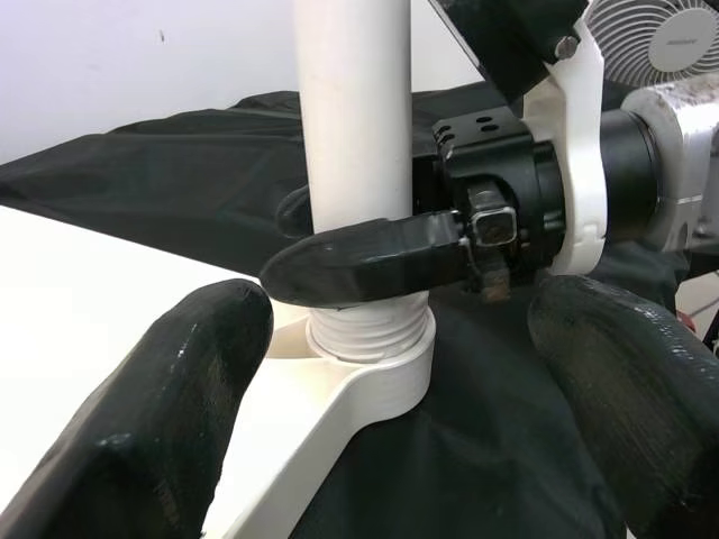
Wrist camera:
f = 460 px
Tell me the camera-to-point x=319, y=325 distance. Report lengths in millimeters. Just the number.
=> 186
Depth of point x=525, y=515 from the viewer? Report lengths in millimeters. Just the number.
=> 163
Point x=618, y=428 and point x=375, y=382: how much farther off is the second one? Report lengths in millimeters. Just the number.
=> 117
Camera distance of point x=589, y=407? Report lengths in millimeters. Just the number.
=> 79
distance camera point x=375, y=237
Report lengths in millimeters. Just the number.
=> 145
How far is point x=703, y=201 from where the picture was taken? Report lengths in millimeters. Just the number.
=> 148
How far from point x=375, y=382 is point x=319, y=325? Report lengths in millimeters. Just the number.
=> 33
